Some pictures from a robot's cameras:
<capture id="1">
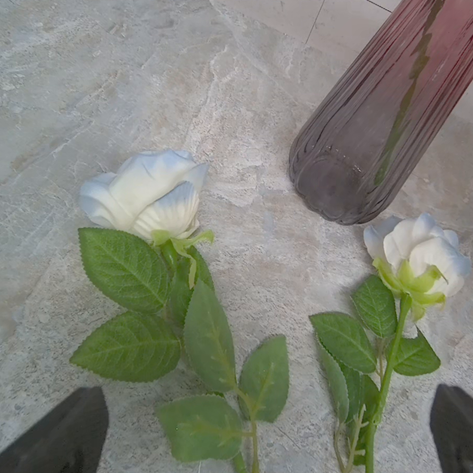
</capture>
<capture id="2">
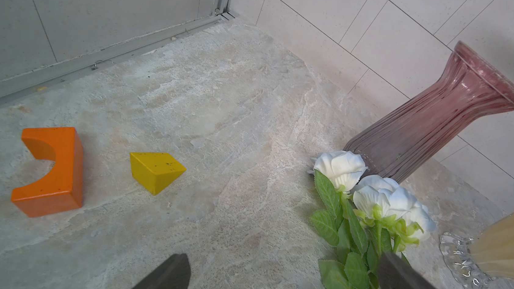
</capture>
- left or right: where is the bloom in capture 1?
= left
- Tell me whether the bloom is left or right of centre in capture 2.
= right
